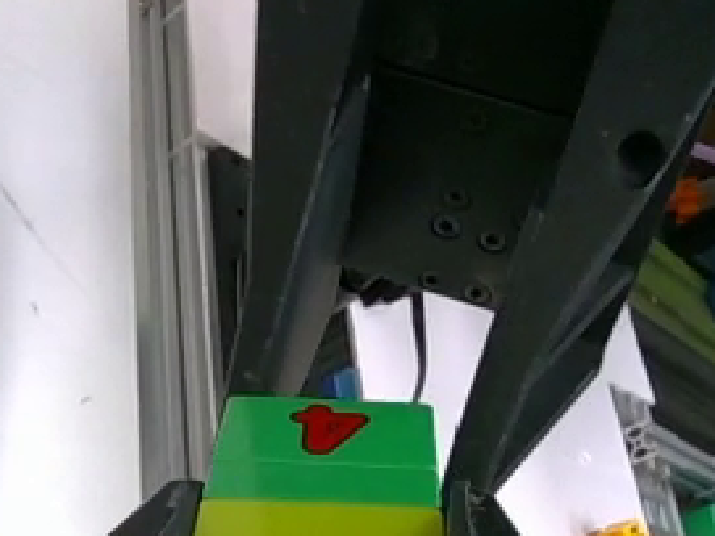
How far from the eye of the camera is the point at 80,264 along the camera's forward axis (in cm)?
53.2

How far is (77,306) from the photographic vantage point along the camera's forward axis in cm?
51.5

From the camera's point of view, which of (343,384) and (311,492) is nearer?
(311,492)

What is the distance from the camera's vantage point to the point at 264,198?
172 millimetres

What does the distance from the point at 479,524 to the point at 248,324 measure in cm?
6.3

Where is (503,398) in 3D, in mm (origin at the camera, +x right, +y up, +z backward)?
(23, -21, -164)

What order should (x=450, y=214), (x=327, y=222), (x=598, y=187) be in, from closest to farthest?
(x=598, y=187) < (x=327, y=222) < (x=450, y=214)

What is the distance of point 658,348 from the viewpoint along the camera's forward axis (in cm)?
360.7

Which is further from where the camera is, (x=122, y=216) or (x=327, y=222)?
(x=122, y=216)

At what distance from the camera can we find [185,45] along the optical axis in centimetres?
69.3

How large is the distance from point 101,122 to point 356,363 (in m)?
0.216

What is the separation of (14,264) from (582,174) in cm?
38.8

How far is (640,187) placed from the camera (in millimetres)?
164

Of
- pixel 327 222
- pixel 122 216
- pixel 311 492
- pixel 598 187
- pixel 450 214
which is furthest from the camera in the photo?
pixel 122 216

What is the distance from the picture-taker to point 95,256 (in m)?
0.543

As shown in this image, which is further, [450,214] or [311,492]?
[450,214]

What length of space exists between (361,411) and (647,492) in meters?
0.838

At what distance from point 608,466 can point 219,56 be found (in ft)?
1.561

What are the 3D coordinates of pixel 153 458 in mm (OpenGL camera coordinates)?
(-101, -95, -504)

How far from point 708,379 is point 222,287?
352.7 centimetres

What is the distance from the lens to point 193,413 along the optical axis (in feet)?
1.740

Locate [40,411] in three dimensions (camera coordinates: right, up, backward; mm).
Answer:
(-145, -66, -464)

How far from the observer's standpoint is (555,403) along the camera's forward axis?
0.656ft
